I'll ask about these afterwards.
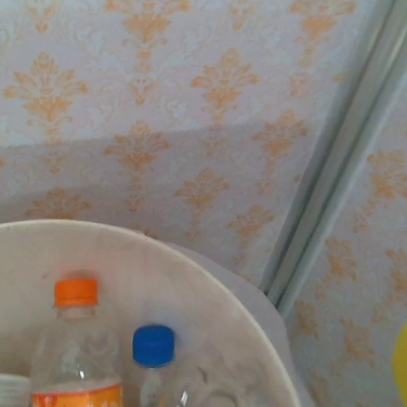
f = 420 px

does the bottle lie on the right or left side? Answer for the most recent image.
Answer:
left
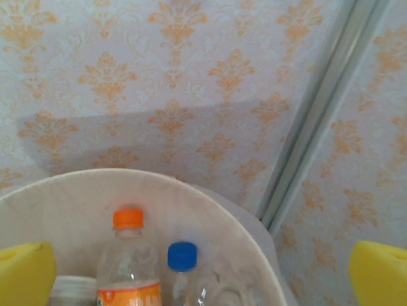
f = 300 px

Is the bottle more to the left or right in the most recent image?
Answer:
left
